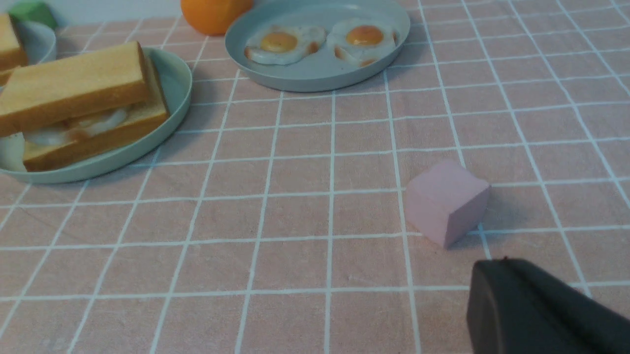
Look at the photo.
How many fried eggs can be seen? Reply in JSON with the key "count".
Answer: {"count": 2}
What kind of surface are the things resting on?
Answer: A tiled surface with pale lines
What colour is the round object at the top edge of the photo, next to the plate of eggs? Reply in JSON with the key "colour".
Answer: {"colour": "orange"}
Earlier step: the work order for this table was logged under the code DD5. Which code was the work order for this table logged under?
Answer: The work order was logged under the code DD5.
How far does the camera sit from the point at (513, 325) in centimetres? No need to be exact.
Answer: 8 cm from the camera.
Between the point at (5, 172) and the point at (442, 263), what's the distance in centimetres? No need to be exact.
Answer: Somewhere around 33 cm.
Kindly provide the distance between the point at (314, 74) and the matte pink block seen at (445, 199). Give it in centimetres. No need to be exact.
Answer: About 22 cm apart.
